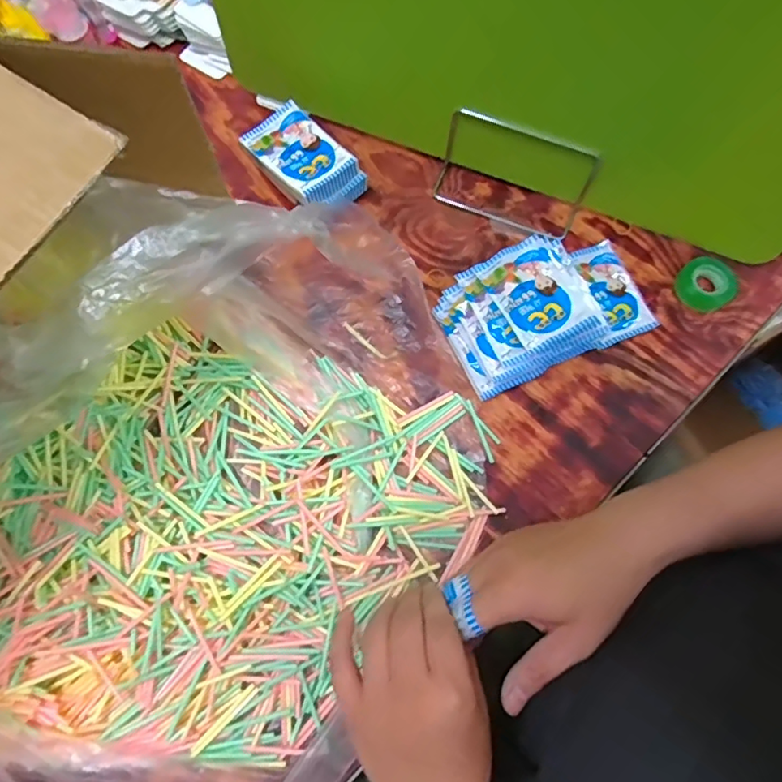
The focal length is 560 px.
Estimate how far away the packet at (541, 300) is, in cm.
50.6
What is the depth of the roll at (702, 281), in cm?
54.0
